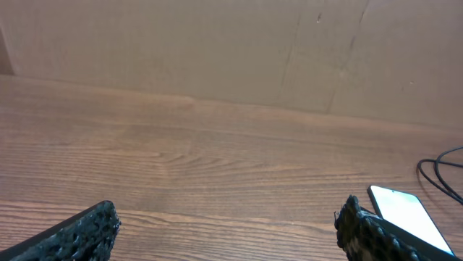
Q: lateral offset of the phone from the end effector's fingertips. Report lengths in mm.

251 mm right

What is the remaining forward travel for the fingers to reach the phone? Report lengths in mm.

About 195 mm

